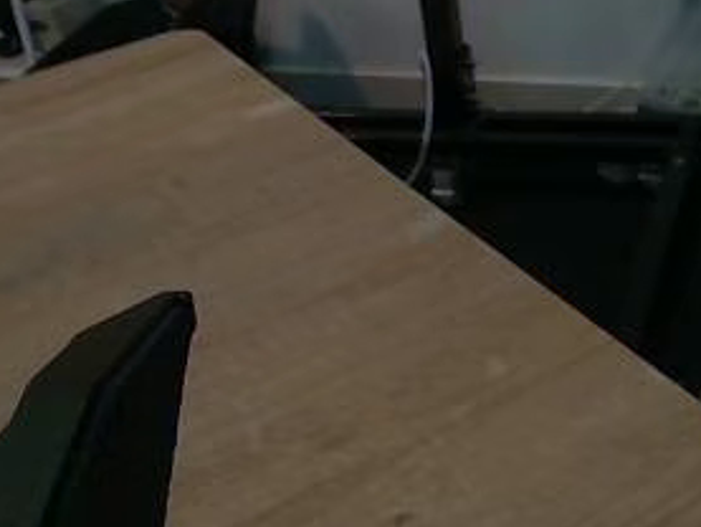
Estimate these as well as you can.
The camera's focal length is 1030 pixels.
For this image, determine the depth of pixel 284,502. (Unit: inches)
roughly 12.3 inches

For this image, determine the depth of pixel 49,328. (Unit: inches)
roughly 16.6 inches

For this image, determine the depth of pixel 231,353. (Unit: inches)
roughly 15.1 inches

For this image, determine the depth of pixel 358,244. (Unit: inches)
roughly 17.1 inches

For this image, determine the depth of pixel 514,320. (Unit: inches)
roughly 14.6 inches

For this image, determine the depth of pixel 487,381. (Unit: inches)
roughly 13.5 inches

